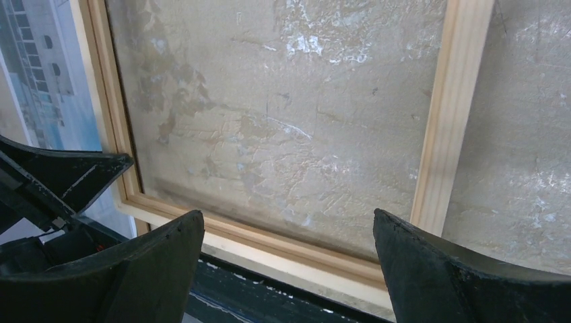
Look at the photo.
- far object the point at (479, 147) vs the point at (75, 105): point at (75, 105)
- the point at (461, 155) → the point at (278, 132) length (cm): 13.6
- nearer item, the point at (183, 294) vs the point at (254, 200): point at (183, 294)
